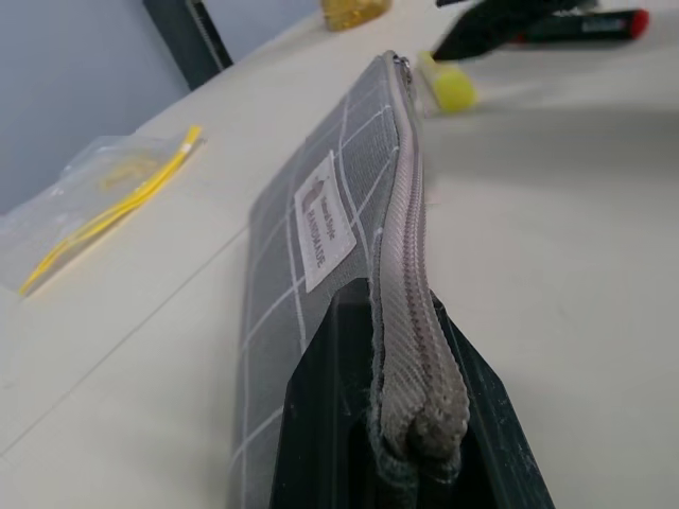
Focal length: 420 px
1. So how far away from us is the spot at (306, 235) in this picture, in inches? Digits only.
5.9
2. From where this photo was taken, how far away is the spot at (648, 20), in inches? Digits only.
11.4
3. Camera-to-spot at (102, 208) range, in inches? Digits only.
15.7
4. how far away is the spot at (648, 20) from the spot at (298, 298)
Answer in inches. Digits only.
13.0
